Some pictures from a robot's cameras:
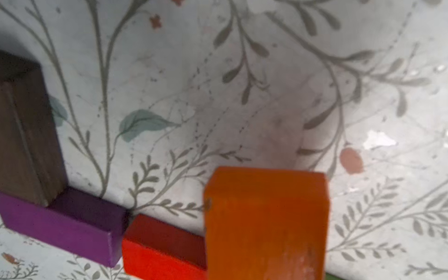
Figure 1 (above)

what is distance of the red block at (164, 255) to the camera 149 mm
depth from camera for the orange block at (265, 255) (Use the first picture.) 73 mm
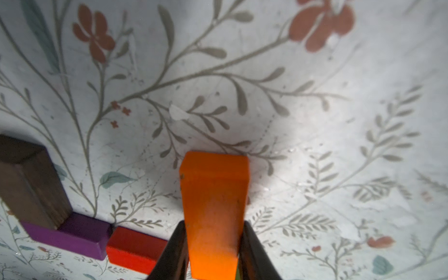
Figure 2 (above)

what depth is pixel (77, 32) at 56 mm
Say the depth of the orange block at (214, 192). 70 mm
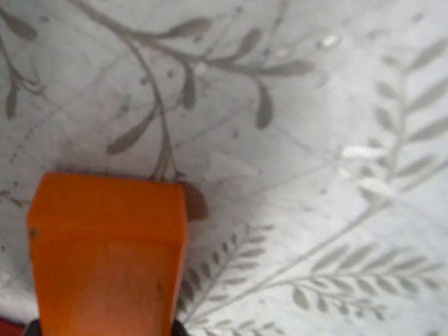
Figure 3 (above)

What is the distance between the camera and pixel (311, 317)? 99 mm
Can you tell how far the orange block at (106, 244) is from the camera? 64 mm
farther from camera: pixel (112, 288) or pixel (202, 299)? pixel (202, 299)
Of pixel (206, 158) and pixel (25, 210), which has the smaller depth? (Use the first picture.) pixel (206, 158)
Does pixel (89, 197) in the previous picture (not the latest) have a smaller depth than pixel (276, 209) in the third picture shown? no
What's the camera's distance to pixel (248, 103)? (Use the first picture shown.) 105 mm
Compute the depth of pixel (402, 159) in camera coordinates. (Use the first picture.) 94 mm
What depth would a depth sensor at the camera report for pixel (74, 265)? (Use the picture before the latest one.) 185 mm
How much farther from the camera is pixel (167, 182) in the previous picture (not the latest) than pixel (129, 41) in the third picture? 35 mm
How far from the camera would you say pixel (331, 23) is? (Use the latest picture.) 58 mm
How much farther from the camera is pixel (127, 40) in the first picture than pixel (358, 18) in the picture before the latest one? 62 mm
